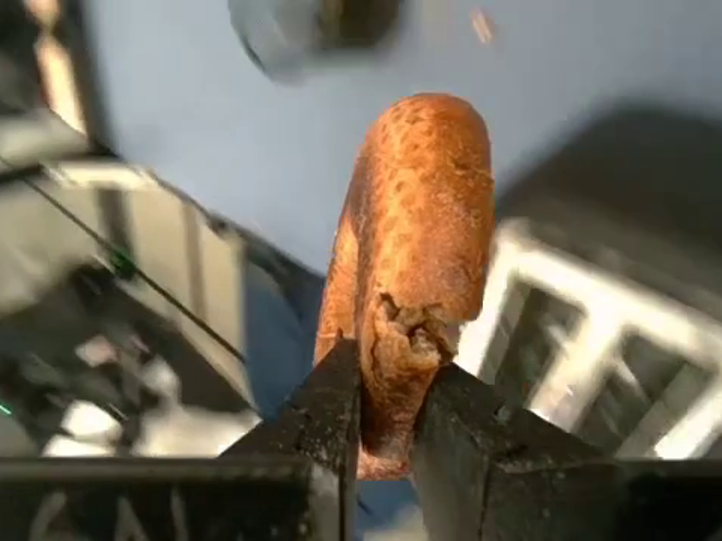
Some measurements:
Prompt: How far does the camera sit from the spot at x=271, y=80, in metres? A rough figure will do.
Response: Looks like 0.50 metres.

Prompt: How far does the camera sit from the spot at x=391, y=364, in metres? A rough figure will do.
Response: Looks like 0.08 metres.

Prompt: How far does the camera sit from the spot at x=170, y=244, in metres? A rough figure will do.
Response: Looks like 0.80 metres.

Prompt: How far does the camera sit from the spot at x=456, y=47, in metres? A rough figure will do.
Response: Looks like 0.37 metres.

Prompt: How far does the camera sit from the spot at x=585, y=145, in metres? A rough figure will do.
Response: Looks like 0.34 metres.

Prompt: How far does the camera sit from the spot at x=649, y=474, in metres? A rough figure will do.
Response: Looks like 0.04 metres.

